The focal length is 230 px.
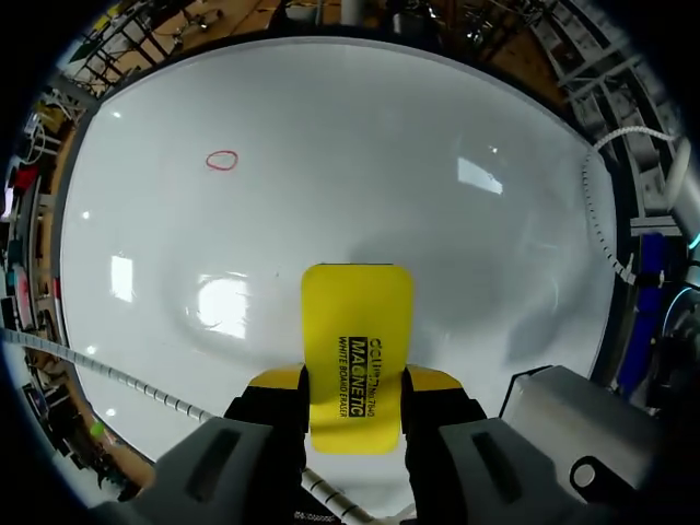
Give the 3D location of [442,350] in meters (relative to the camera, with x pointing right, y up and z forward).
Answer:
(0.066, -0.063, 0.159)

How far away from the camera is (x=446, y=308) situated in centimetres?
15.8

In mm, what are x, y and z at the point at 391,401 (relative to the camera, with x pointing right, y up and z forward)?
(16, -61, 92)

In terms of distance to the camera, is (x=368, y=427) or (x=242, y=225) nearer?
(x=368, y=427)

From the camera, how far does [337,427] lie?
9.2 cm

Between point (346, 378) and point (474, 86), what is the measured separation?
0.258m

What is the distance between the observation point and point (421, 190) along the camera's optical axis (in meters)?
0.153

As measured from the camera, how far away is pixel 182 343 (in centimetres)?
14.9

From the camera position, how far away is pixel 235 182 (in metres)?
0.146

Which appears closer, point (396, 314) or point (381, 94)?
point (396, 314)

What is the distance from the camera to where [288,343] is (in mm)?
154

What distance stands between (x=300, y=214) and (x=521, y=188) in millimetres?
186

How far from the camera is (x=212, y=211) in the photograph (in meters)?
0.146

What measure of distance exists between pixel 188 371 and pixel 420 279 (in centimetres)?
21.2

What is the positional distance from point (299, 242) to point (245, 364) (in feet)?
0.340

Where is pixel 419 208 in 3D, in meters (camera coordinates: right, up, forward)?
(0.044, 0.041, 0.153)

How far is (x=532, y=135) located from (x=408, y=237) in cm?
18.4

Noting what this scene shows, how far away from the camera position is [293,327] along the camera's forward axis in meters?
0.153

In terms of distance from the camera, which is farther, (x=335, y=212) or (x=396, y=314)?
(x=335, y=212)

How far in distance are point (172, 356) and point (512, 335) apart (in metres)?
0.306

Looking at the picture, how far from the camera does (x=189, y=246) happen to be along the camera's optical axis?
146 millimetres
